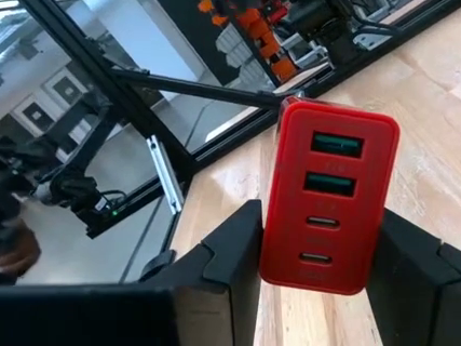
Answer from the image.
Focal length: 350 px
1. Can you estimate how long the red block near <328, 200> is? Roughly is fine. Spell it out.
Five centimetres.
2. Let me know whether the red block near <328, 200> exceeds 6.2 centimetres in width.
No.
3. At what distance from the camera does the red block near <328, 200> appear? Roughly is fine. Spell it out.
Eight centimetres.
